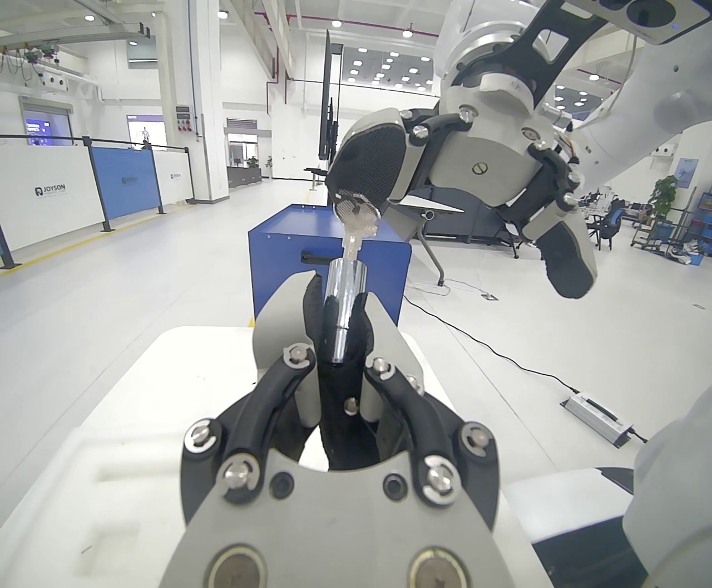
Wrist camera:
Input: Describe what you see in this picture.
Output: Your gripper holds a shiny metal cylinder upright while another robot gripper reaches in above it, in a bright, white-floored hall with a blue cabinet behind.
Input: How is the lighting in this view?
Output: Bright and even indoor lighting
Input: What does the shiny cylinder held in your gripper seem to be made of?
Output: Polished metal
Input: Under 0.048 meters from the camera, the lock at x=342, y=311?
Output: no
